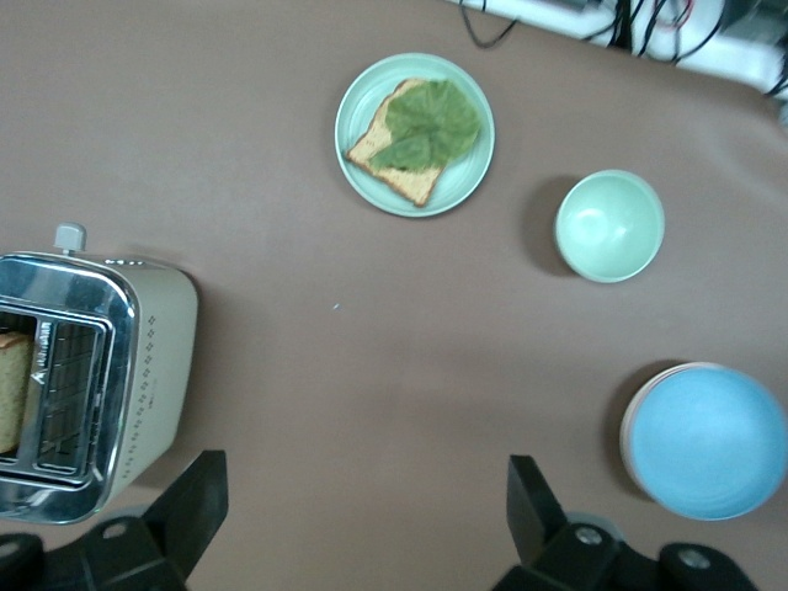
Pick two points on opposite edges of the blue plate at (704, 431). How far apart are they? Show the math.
True size ≈ 20.9 cm
Edges: (704, 363), (704, 518)
Size in the image = 518 - 363 = 155 px
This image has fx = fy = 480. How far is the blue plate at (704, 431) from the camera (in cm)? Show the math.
Depth = focal length × true size / size in the image = 480 × 20.9 / 155 = 64.7 cm
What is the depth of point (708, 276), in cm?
65.7
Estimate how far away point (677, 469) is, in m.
0.648
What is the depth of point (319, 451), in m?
0.633
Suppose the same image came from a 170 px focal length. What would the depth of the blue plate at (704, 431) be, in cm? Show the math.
Depth = focal length × true size / size in the image = 170 × 20.9 / 155 = 22.9 cm
